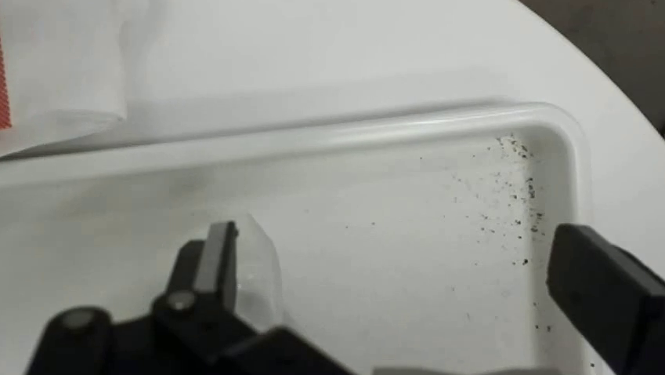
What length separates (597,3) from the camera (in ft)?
4.173

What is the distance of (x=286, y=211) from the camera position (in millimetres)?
319

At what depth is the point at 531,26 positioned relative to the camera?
0.352 m

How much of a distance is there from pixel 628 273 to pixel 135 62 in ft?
0.837

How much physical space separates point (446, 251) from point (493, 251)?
29mm

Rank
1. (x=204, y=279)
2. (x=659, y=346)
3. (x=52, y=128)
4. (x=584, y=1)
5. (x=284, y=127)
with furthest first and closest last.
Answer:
1. (x=584, y=1)
2. (x=284, y=127)
3. (x=52, y=128)
4. (x=204, y=279)
5. (x=659, y=346)

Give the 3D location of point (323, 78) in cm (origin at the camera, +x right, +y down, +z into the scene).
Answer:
(-0.5, -6.2, 32.5)

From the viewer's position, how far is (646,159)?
372 mm

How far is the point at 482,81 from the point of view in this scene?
13.61 inches

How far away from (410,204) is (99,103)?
177mm

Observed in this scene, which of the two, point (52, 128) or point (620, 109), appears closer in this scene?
point (52, 128)

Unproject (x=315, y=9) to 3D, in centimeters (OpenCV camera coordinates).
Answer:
(-1.0, -10.0, 32.4)

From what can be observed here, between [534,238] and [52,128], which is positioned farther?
[534,238]

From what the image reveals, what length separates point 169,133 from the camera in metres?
0.306

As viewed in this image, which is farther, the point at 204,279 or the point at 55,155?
the point at 55,155

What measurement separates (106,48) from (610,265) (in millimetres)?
227

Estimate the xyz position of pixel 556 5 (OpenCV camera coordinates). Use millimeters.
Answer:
(470, -385, 1253)

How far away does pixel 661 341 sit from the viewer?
0.103 meters

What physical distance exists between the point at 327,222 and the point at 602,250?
0.625 ft

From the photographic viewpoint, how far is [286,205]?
0.319 meters

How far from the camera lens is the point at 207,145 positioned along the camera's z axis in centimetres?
29.5

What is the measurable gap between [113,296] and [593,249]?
24.1 cm

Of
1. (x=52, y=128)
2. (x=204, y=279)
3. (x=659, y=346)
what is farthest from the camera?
(x=52, y=128)
